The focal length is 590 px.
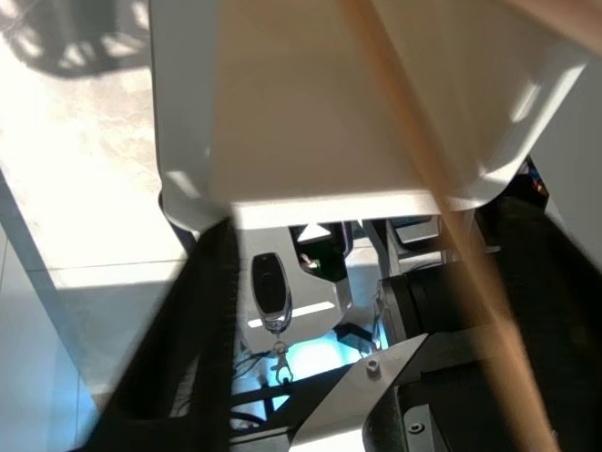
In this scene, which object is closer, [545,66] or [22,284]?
[545,66]

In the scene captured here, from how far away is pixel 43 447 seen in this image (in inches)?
36.74

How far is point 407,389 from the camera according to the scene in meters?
0.401

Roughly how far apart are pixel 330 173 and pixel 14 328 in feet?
2.819

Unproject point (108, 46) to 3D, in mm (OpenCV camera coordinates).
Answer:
(-242, -225, 766)

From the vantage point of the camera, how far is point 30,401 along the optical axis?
898 millimetres

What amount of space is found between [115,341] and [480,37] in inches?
53.37

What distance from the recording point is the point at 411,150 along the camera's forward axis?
131mm

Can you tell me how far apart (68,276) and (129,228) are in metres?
0.184

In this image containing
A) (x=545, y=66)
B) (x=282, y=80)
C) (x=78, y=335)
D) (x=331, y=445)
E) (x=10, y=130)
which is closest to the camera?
(x=545, y=66)

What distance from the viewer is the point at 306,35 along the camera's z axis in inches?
5.76

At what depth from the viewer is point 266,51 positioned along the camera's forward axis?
0.144 m

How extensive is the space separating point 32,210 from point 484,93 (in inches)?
38.24

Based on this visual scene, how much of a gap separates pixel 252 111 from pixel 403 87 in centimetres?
3.5

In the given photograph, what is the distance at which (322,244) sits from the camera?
825mm

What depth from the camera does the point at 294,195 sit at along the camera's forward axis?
12.4 cm

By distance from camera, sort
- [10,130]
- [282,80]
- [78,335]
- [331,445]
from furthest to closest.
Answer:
1. [78,335]
2. [10,130]
3. [331,445]
4. [282,80]

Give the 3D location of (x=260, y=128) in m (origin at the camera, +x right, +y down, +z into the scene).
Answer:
(-0.009, -0.022, 0.133)

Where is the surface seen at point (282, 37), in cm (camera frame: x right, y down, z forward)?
(-0.4, -4.6, 14.6)

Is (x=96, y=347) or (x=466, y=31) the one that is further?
(x=96, y=347)

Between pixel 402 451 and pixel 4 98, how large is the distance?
0.682 m

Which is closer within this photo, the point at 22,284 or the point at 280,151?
the point at 280,151

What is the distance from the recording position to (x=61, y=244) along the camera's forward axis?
41.42 inches
